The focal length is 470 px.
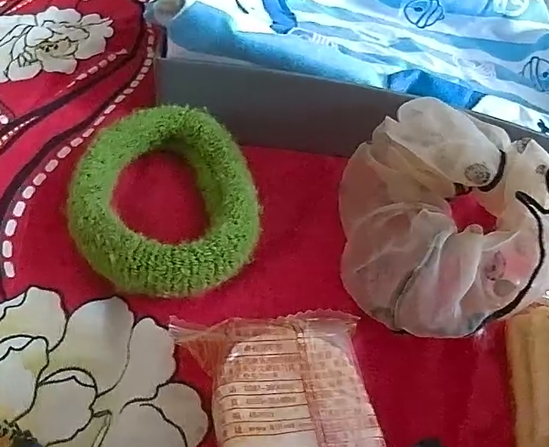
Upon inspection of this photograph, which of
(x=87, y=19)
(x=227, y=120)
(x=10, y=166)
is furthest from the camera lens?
(x=87, y=19)

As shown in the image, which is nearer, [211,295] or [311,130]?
[211,295]

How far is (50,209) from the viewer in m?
0.157

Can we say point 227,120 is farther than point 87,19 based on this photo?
No

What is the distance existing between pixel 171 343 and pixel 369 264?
0.219ft

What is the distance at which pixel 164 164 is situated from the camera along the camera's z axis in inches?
7.08

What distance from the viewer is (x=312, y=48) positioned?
0.180 m

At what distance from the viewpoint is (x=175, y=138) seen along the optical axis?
0.179 metres

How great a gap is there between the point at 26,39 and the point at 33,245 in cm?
14.9

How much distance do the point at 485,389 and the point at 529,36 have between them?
13.68 inches

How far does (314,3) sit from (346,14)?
0.026 metres

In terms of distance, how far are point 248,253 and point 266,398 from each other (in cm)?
5.8

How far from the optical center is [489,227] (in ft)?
0.497

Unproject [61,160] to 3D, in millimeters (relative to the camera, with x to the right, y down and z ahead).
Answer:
(-84, -28, 173)

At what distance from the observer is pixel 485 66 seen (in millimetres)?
327

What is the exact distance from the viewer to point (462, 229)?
14.9 cm

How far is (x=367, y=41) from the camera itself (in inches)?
12.31

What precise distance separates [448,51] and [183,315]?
1.001ft

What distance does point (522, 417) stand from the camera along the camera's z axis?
0.120 metres

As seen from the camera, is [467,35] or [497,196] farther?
[467,35]

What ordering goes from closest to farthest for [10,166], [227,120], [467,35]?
[10,166] < [227,120] < [467,35]

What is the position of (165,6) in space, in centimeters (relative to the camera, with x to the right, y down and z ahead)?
(-4.0, -8.8, 17.0)

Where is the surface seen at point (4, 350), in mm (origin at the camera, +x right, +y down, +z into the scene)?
(-79, 35, 117)
